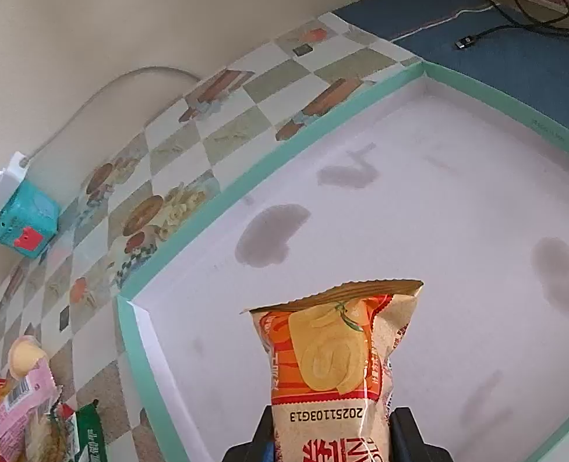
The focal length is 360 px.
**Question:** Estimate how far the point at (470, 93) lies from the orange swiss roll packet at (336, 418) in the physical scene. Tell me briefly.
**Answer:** Roughly 23.7cm.

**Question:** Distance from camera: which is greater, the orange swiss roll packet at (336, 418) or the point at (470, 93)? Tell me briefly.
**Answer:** That's the point at (470, 93).

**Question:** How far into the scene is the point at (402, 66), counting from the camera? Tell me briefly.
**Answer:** Around 29.5cm.

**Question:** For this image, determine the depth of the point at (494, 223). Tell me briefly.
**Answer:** 17.5cm from the camera.

